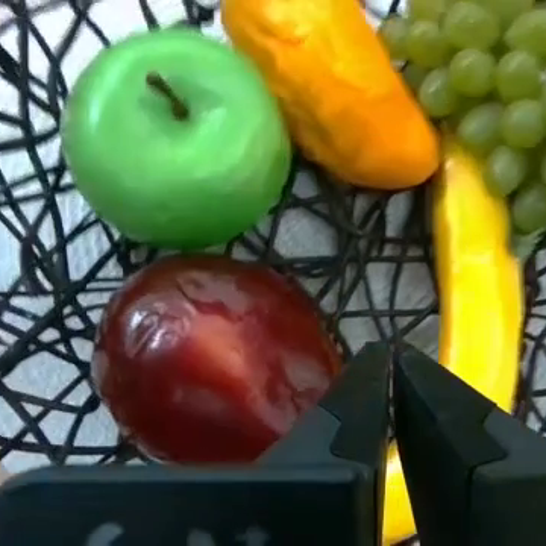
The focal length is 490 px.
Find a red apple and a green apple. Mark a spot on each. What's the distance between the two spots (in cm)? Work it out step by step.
Red apple: pixel (217, 358), depth ≈ 14.9 cm
Green apple: pixel (175, 134), depth ≈ 16.3 cm
Difference in the image plane ≈ 7.4 cm
Depth difference = 16.3 − 14.9 = 1.4 cm
Straight-line distance = √(difference in the image plane² + depth difference²) = √(7.4² + 1.4²) = 7.5 cm
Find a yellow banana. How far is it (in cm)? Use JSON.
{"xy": [478, 266], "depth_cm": 20.2}
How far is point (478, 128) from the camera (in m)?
0.197
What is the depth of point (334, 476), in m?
0.035
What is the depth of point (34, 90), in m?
0.221
